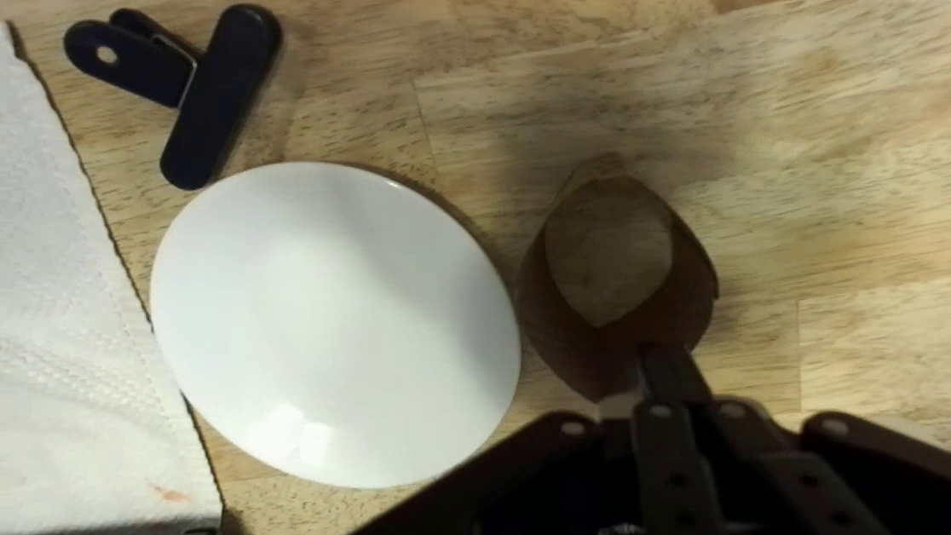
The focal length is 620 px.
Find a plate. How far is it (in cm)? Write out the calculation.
Position in the image: (331, 324)
Edge pixels: (169, 229), (501, 419)
Apparent span = sqrt((501 - 169)**2 + (419 - 229)**2) = 383 px
Physical span ~ 17.1 cm
Depth = focal length * physical span / apparent span = 620 * 17.1 / 383 = 27.7 cm
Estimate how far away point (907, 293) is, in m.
0.287
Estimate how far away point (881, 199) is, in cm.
26.9
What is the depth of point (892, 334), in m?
0.296
